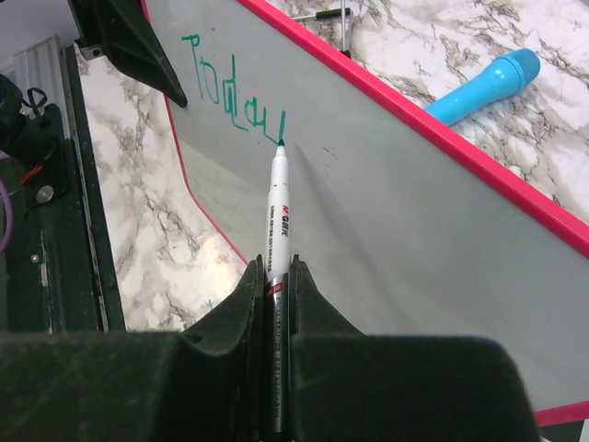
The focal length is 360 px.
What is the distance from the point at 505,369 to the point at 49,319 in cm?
55.9

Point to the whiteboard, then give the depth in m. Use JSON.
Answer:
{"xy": [414, 211], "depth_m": 0.157}

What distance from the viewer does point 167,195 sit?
50.0cm

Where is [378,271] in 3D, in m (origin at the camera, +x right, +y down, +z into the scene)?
(0.045, 0.027, 0.200)

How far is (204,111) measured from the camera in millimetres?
281

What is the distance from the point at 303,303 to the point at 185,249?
392mm

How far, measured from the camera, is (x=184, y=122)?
1.082 ft

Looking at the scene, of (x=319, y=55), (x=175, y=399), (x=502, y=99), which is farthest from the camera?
(x=502, y=99)

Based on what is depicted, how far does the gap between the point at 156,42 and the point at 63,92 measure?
48.7cm

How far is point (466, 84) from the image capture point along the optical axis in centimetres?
42.8

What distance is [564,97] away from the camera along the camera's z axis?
428 mm

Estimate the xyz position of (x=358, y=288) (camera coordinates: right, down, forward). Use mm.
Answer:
(39, 41, 227)

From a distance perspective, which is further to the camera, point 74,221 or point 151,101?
point 151,101

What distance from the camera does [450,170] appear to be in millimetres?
133

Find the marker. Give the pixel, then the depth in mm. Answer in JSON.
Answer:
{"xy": [279, 211], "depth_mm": 148}

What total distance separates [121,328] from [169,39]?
0.343 meters

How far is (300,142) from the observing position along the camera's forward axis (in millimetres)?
196

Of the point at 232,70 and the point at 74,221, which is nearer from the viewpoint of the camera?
the point at 232,70

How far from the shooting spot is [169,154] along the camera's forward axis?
1.732 feet
